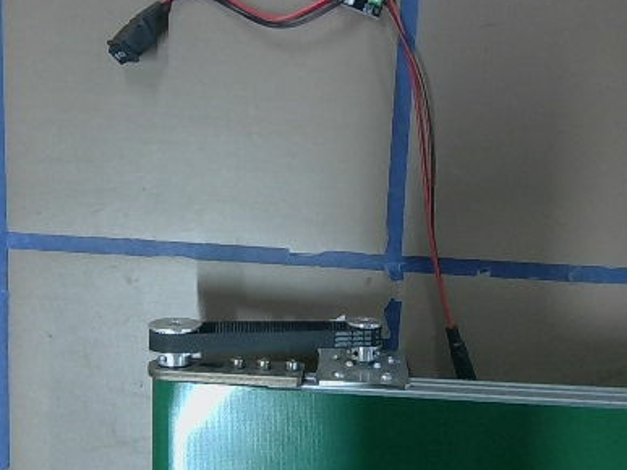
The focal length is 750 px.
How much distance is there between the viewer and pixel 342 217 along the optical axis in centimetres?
44.3

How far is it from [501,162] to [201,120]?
0.175 metres

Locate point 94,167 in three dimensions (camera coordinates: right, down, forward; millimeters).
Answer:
(-130, -40, 448)

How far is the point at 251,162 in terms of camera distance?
0.443 metres

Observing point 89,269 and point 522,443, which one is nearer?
point 522,443

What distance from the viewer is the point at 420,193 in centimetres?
43.9

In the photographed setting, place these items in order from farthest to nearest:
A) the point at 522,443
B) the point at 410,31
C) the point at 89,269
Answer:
1. the point at 89,269
2. the point at 410,31
3. the point at 522,443

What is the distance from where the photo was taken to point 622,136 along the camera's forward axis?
427 millimetres

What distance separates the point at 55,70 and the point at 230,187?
12.2 cm

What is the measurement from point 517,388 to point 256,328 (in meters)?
0.141

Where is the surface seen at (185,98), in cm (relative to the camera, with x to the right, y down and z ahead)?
(-7.5, -8.0, 44.0)

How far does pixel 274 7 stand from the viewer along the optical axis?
430mm

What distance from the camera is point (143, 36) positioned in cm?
42.0

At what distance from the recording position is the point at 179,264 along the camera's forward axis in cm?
45.3

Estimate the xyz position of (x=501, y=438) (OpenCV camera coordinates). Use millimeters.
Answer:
(95, 103, 379)

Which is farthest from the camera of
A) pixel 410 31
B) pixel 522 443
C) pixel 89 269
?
pixel 89 269

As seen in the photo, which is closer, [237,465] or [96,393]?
[237,465]

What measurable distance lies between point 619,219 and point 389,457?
7.52 inches

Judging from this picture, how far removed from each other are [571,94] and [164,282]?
0.261 meters

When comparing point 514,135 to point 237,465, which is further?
point 514,135

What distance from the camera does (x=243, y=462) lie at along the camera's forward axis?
0.389 meters

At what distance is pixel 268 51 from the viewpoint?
0.434 m

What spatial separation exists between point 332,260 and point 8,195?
0.199 metres
